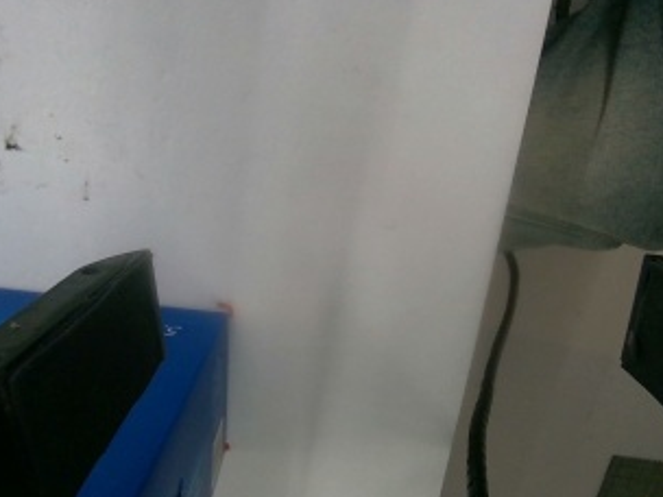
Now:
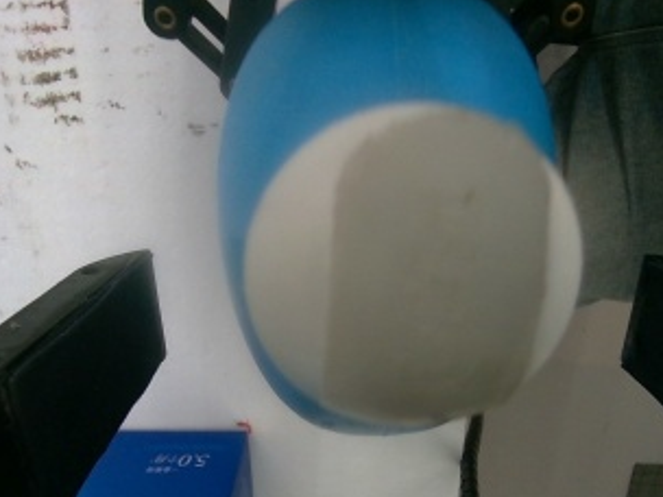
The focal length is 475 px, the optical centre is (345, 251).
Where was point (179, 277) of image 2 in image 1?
[168, 115]
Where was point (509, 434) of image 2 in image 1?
[490, 413]
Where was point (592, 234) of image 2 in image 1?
[628, 160]
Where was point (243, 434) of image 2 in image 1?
[223, 316]
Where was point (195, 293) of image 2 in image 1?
[184, 136]
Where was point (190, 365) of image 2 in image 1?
[170, 225]
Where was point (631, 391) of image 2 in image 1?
[619, 381]
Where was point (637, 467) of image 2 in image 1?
[615, 459]
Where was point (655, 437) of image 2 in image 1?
[636, 430]
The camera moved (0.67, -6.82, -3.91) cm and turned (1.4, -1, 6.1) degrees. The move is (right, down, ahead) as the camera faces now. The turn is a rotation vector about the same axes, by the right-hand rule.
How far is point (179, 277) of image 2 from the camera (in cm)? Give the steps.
Same point in image 1: (168, 115)
Lens distortion: small
With the camera's turn undone = (168, 115) rotated by (-1.4, 1, -6.1) degrees = (166, 147)
Disparity in y = 147 - 277 = -130 px
Pixels from centre = 147 - 251 = -104 px
Depth = (focal length * move down - pixels from centre * move ahead) / disparity = (475 * (-6.82) - (-104) * (-3.91)) / (-130) = (-3239.5 - 406.64) / (-130) = -3646.14 / (-130) = 28.0 cm
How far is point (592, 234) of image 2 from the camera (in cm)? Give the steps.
Same point in image 1: (628, 160)
Lens distortion: small
With the camera's turn undone = (628, 160) rotated by (-1.4, 1, -6.1) degrees = (627, 141)
Disparity in y = 141 - 234 = -93 px
Pixels from centre = 141 - 251 = -110 px
Depth = (focal length * move down - pixels from centre * move ahead) / disparity = (475 * (-6.82) - (-110) * (-3.91)) / (-93) = (-3239.5 - 430.1) / (-93) = -3669.6 / (-93) = 39.5 cm
